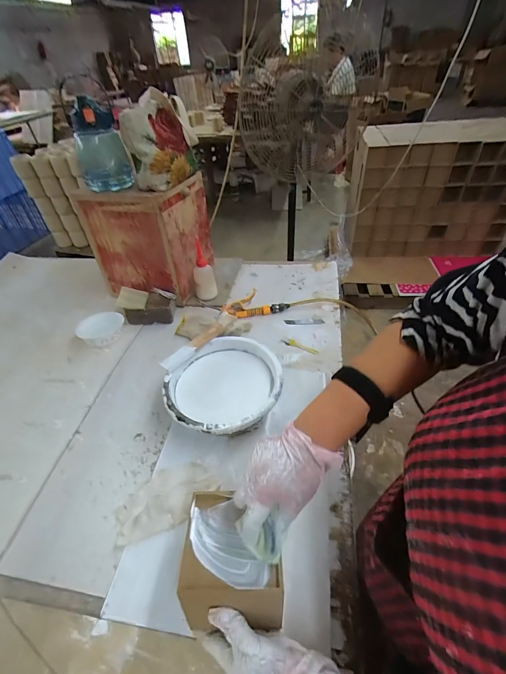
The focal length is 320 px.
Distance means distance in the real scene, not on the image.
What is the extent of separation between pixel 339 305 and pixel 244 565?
651 millimetres

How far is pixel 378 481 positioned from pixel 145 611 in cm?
99.1

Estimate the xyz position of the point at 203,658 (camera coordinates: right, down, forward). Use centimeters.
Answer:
(-6.0, 39.0, 38.3)

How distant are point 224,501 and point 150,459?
0.232m

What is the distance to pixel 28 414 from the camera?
2.130ft

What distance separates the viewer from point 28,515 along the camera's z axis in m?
0.510

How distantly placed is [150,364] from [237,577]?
51.6 cm

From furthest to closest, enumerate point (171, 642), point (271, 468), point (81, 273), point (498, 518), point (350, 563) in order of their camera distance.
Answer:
point (81, 273) → point (350, 563) → point (171, 642) → point (271, 468) → point (498, 518)

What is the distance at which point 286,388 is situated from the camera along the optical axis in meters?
0.662

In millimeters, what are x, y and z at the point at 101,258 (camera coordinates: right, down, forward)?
(-431, -224, 899)

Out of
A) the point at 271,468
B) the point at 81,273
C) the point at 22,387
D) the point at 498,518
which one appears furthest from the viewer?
the point at 81,273

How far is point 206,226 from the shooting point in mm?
998

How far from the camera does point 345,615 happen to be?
0.411 m

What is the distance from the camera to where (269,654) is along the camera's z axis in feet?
1.011

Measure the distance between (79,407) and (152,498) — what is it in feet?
0.912

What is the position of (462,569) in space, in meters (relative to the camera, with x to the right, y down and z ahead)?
(0.128, 0.143, 0.194)

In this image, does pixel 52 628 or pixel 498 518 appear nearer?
pixel 498 518

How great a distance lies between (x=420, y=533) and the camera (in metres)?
0.237

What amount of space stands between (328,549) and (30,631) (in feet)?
1.339

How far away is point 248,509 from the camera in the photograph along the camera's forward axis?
1.111 feet

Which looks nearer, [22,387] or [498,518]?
[498,518]

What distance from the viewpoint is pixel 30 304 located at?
97.7cm

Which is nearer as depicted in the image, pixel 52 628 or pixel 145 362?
pixel 52 628
